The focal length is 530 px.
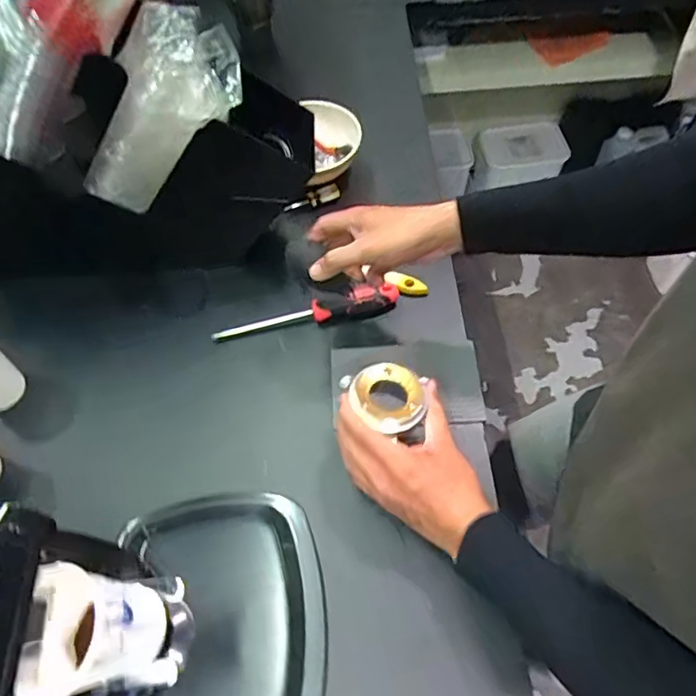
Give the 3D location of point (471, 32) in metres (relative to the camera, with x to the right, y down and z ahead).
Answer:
(0.281, -0.716, 1.204)

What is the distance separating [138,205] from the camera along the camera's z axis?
0.579 m

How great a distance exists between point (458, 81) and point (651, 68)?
0.468m

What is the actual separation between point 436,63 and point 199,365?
965 millimetres

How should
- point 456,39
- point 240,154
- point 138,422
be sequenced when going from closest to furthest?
point 240,154 → point 138,422 → point 456,39

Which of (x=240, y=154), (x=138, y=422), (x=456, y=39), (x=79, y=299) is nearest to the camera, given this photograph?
(x=240, y=154)

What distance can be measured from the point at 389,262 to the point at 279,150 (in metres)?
0.208

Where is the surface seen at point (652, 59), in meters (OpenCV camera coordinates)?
(0.727, -0.689, 1.267)

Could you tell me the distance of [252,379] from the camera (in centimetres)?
64.0

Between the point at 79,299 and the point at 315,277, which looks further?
the point at 79,299

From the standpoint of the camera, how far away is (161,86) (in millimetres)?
446

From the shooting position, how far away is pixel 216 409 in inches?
25.34

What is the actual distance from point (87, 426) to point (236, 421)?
169 millimetres

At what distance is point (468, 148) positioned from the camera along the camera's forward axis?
1909 mm

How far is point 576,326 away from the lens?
5.640ft

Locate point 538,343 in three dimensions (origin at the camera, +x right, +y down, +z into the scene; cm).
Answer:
(61.1, -1.4, 170.0)

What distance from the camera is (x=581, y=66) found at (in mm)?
1222

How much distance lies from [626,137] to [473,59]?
787mm

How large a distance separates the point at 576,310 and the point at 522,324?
195 millimetres

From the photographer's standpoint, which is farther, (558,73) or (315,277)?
(558,73)

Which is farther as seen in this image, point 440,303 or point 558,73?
point 558,73

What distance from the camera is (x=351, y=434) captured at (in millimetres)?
479

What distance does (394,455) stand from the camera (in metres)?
0.456
